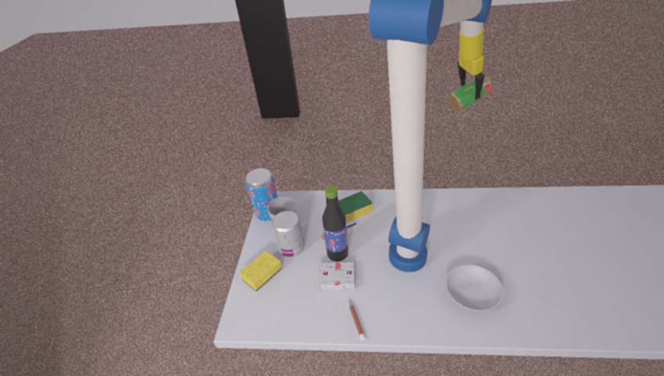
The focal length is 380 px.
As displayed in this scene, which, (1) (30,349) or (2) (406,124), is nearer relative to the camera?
(2) (406,124)

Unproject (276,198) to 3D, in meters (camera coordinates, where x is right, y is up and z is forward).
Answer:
(-0.160, -0.031, 1.109)

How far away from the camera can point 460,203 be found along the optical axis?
1148 millimetres

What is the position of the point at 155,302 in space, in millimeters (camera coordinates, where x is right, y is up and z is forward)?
(-835, -542, 1803)

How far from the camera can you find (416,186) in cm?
77.1

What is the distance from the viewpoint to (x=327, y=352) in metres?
1.55

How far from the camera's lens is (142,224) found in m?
2.22

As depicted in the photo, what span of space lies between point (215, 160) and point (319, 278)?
1.91 meters

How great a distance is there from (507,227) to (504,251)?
91mm

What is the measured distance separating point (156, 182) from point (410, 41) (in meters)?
2.37

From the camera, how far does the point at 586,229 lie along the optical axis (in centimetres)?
103.3

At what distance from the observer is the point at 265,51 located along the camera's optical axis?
267.6 cm

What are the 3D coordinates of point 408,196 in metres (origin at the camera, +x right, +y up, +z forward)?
(0.158, -0.017, 0.789)

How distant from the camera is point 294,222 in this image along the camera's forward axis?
0.98 metres

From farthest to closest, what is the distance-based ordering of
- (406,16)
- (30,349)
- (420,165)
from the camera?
(30,349) → (420,165) → (406,16)

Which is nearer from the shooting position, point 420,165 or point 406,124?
point 406,124

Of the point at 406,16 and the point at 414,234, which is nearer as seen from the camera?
the point at 406,16

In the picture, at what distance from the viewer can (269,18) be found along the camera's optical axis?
2.53 m

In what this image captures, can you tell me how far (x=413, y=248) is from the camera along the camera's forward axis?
0.92 m

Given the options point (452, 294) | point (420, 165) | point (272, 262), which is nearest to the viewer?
point (420, 165)

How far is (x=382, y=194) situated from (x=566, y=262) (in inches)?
20.54

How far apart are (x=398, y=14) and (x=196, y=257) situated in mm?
1795

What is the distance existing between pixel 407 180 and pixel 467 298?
0.36 m
